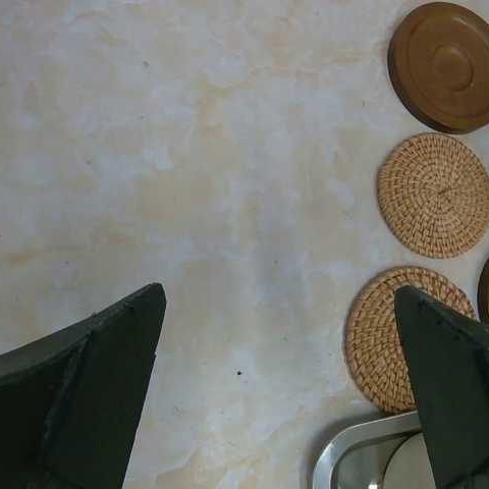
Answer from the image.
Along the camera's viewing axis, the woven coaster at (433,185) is 30.2 centimeters out.
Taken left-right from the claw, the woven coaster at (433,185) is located 11.6 centimeters to the right.
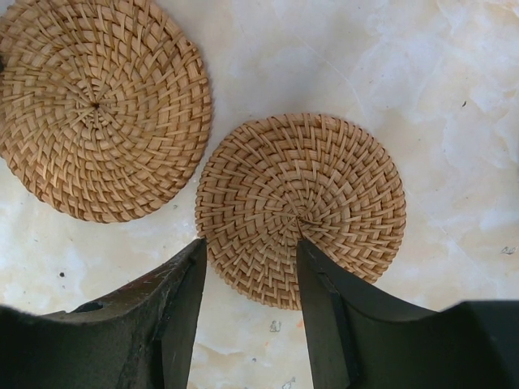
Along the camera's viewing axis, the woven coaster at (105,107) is 14.3 centimeters out.
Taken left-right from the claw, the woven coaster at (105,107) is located 6.6 centimeters to the left.
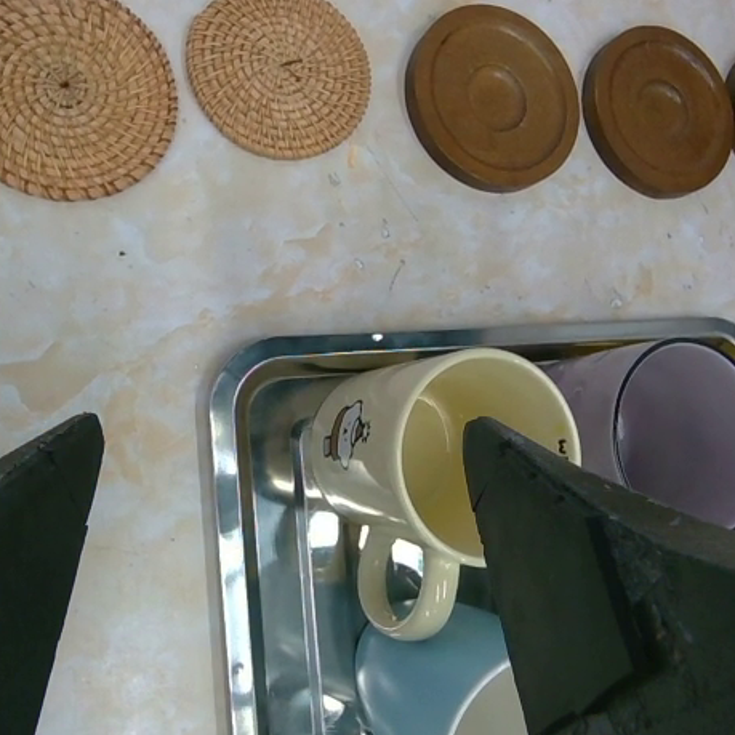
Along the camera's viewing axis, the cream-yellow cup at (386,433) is 22.8 centimeters out.
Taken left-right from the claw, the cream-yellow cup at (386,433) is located 3.8 centimeters to the right.
